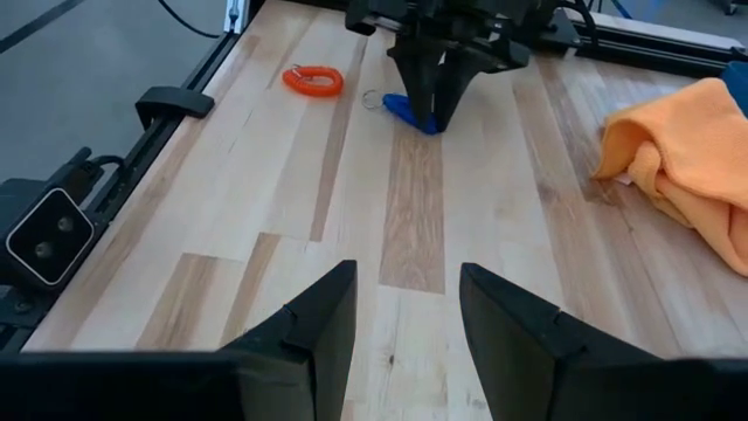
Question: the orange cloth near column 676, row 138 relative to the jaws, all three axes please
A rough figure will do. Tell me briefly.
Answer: You'd move 24 cm right, 0 cm up and 22 cm forward.

